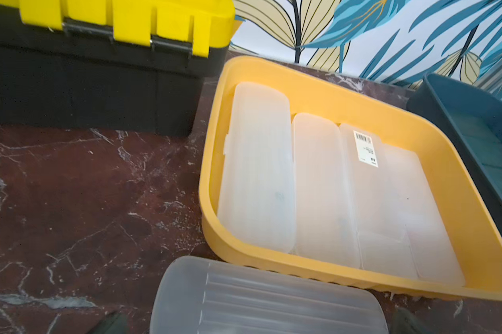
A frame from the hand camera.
How far to go forward till I'm level with the barcode sticker?
~29.8 cm
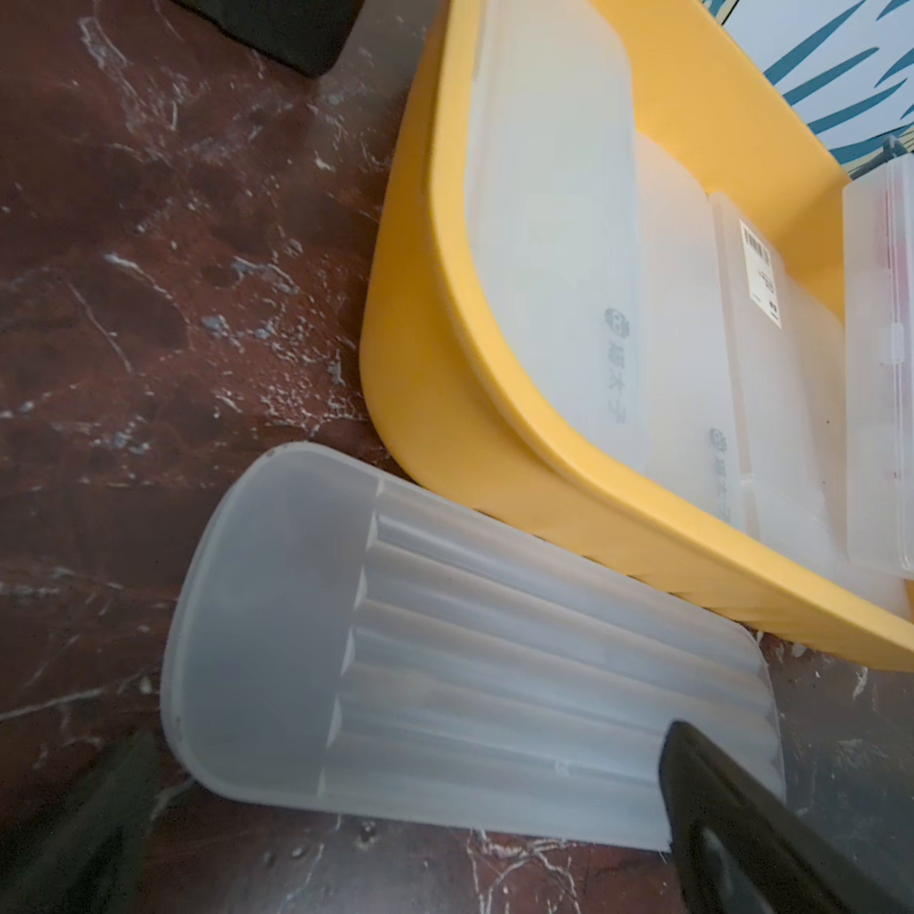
How far to go forward till I'm level with the barcode sticker?
~24.3 cm
